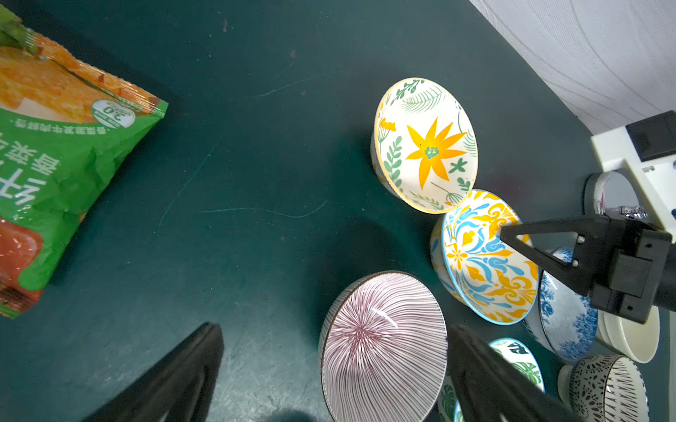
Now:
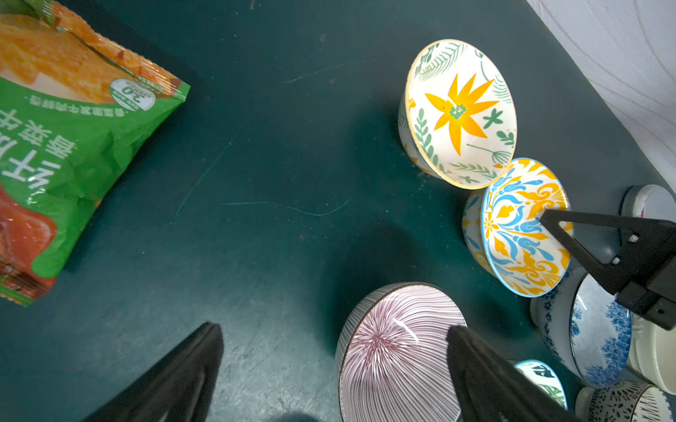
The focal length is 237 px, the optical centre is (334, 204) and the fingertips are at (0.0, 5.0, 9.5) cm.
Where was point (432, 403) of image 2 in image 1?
[416, 387]
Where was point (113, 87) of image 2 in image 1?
[95, 107]
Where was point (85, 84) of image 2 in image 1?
[68, 106]
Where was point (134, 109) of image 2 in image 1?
[115, 127]
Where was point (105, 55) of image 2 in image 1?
[86, 79]
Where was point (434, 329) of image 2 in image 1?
[414, 316]
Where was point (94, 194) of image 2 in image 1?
[78, 208]
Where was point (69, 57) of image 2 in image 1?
[52, 83]
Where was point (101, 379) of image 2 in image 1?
[89, 389]
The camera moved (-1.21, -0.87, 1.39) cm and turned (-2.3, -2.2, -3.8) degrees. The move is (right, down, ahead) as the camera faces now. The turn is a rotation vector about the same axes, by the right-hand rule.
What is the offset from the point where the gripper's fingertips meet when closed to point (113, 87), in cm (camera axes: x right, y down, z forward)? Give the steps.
In image 1: (95, 107)
Lens distortion: small
With the camera's turn undone = (95, 107) rotated by (2.3, 2.2, 3.8) degrees = (116, 84)
Shift in x = 116 - 113 = 3 px, too small to triangulate
Depth: about 13.5 cm
Right of the camera: about -12.6 cm
Down from the camera: about -6.3 cm
Offset = (right, down, depth) - fingertips = (-12.6, -6.3, 13.5) - (0.0, 5.0, 9.5) = (-12.6, -11.3, 4.0) cm
Would the fingertips close on that exact spot? no
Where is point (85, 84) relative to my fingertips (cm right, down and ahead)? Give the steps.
In image 1: (68, 106)
Lens distortion: small
With the camera's turn undone = (68, 106) rotated by (2.3, 2.2, 3.8) degrees = (90, 82)
Shift in x = 90 - 85 = 5 px, too small to triangulate
Depth: about 12.8 cm
Right of the camera: about -13.5 cm
Down from the camera: about -6.1 cm
Offset = (right, down, depth) - fingertips = (-13.5, -6.1, 12.8) - (0.0, 5.0, 9.5) = (-13.5, -11.1, 3.3) cm
Would the fingertips close on that exact spot? no
